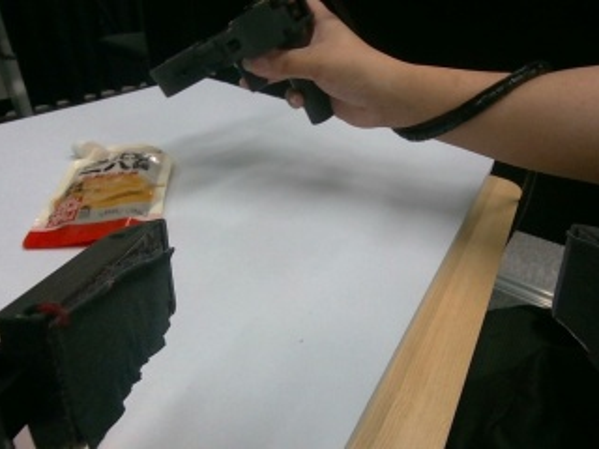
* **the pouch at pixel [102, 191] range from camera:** 13.5 in
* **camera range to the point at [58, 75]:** 87.2 in
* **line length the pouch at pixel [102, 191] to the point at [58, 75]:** 90.5 in
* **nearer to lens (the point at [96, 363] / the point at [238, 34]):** the point at [96, 363]
